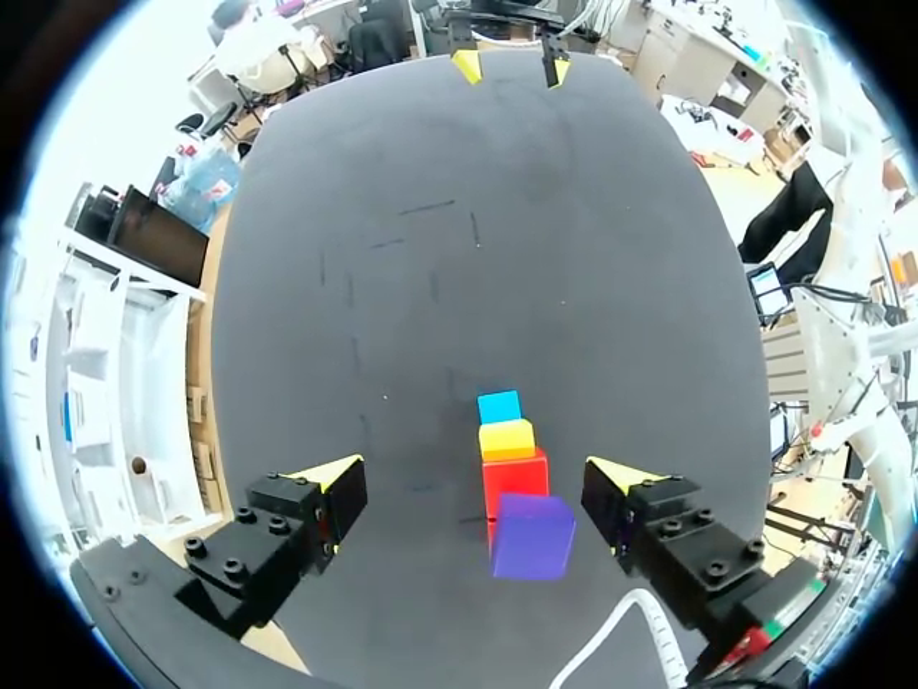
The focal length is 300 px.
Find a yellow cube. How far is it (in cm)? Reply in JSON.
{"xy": [505, 441], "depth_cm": 16.2}
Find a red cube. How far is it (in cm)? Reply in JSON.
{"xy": [524, 477], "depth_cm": 13.3}
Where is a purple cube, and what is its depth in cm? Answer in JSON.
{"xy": [537, 524], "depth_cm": 10.1}
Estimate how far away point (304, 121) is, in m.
0.328
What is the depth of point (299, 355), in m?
0.270
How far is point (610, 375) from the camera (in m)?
0.255
